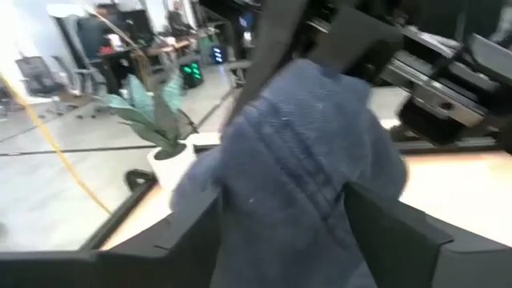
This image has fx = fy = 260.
the blue cloth at (306,141) camera range (millimeters) ... 96
